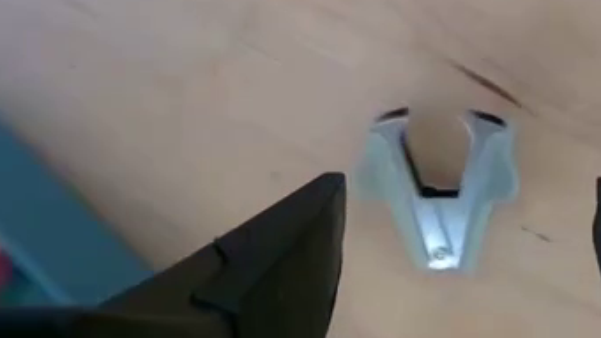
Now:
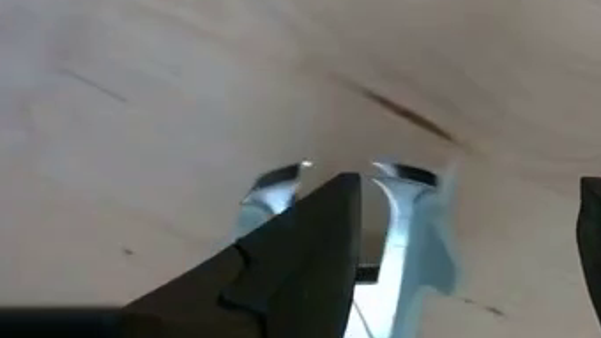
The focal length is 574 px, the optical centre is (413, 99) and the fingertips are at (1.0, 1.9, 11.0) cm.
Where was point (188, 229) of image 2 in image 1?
[320, 156]
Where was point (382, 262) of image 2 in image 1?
[462, 182]
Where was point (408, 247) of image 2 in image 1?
[481, 172]
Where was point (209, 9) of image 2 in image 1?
[351, 3]
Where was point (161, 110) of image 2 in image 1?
[309, 69]
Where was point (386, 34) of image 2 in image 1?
[475, 24]
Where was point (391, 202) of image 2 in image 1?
[470, 137]
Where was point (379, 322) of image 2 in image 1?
[455, 233]
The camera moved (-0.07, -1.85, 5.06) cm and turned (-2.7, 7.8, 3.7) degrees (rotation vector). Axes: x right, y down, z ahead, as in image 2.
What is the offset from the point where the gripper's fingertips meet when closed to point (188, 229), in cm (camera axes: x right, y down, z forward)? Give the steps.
Match in image 1: (320, 156)
Lens distortion: small
Without the rotation = (320, 156) rotated by (2.7, -7.8, -3.7) degrees = (241, 139)
Parallax in y = 139 - 229 = -90 px
Pixels from centre = 139 - 99 = 40 px
Depth = (focal length × move down - pixels from centre × move ahead) / parallax = (574 × (-1.85) - 40 × 5.06) / (-90) = (-1061.9 - 202.4) / (-90) = -1264.3 / (-90) = 14.0 cm
Right of the camera = (x - centre x) × depth / focal length = (188 - 413) × 14.0 / 574 = -5.5 cm
Down from the camera = (y - centre y) × depth / focal length = (229 - 99) × 14.0 / 574 = 3.2 cm
From the fingertips = (right, down, depth) - fingertips = (-5.5, 3.2, 14.0) - (1.0, 1.9, 11.0) = (-6.5, 1.3, 3.0) cm
Would the fingertips close on that exact spot? no
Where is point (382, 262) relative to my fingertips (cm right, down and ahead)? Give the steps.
Match in image 1: (462, 182)
Lens distortion: small
Without the rotation = (462, 182) rotated by (2.7, -7.8, -3.7) degrees = (388, 154)
Parallax in y = 154 - 262 = -108 px
Pixels from centre = 154 - 99 = 55 px
Depth = (focal length × move down - pixels from centre × move ahead) / parallax = (574 × (-1.85) - 55 × 5.06) / (-108) = (-1061.9 - 278.3) / (-108) = -1340.2 / (-108) = 12.4 cm
Right of the camera = (x - centre x) × depth / focal length = (382 - 413) × 12.4 / 574 = -0.7 cm
Down from the camera = (y - centre y) × depth / focal length = (262 - 99) × 12.4 / 574 = 3.5 cm
From the fingertips = (right, down, depth) - fingertips = (-0.7, 3.5, 12.4) - (1.0, 1.9, 11.0) = (-1.7, 1.6, 1.4) cm
Would the fingertips close on that exact spot? no
